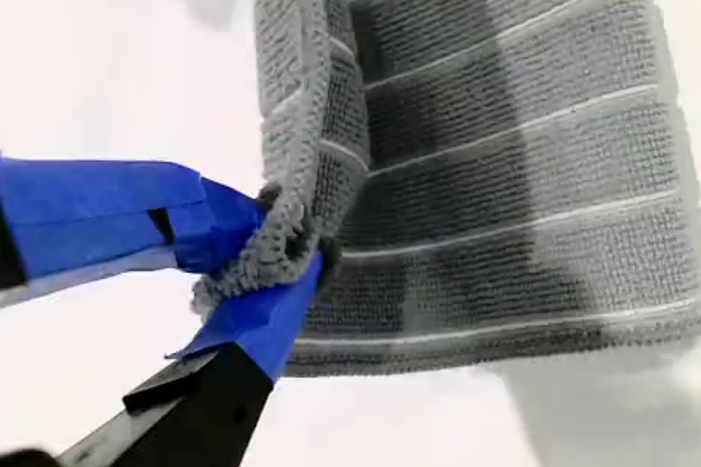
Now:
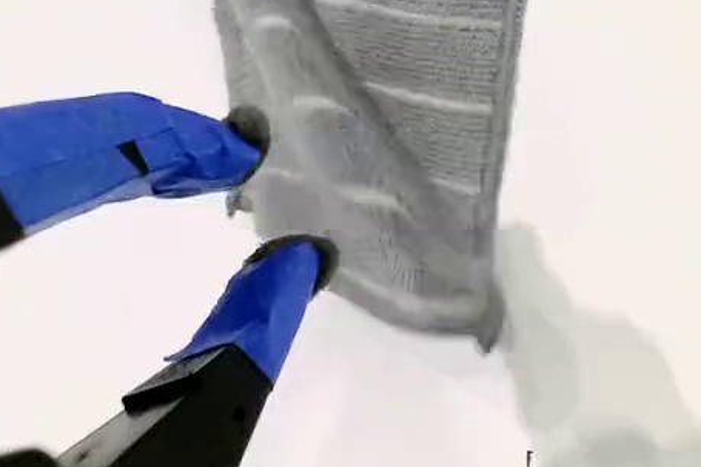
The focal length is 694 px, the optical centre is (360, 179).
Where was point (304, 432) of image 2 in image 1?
out of view
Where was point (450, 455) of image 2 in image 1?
out of view
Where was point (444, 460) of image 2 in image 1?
out of view
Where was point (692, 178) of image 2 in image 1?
out of view
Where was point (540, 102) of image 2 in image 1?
out of view
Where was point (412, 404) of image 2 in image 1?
out of view
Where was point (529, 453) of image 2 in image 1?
out of view
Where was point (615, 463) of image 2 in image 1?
out of view
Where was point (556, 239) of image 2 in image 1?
out of view
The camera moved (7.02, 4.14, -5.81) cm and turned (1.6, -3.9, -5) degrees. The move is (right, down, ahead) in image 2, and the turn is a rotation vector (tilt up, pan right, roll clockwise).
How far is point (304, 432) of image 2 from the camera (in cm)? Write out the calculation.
Same point in image 1: out of view, so can't triangulate
Depth by eye ≈ 23.1 cm
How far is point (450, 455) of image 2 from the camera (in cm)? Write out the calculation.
Same point in image 1: out of view, so can't triangulate
Depth by eye ≈ 19.9 cm
